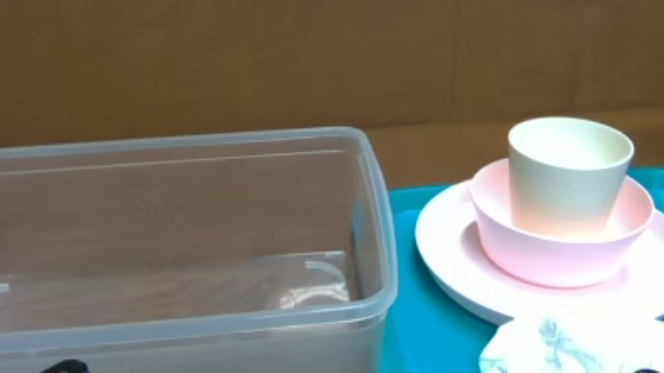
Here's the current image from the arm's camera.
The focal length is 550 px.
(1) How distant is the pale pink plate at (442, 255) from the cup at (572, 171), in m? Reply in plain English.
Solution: Straight-line distance, the cup at (572, 171) to the pale pink plate at (442, 255): 0.102 m.
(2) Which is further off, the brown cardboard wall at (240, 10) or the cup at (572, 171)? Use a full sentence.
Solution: Comparing how far the brown cardboard wall at (240, 10) and the cup at (572, 171) are from the camera, the farther is the brown cardboard wall.
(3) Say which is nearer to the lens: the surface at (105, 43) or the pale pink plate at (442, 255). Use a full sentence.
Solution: Comparing the surface at (105, 43) and the pale pink plate at (442, 255), the smaller distance from the camera belongs to the pale pink plate at (442, 255).
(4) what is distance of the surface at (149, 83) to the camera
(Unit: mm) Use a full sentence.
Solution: The range from the camera to the surface at (149, 83) is 592 mm.
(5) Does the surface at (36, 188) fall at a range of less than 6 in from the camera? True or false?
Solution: False
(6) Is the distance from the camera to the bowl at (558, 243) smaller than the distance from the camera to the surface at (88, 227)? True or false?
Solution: True
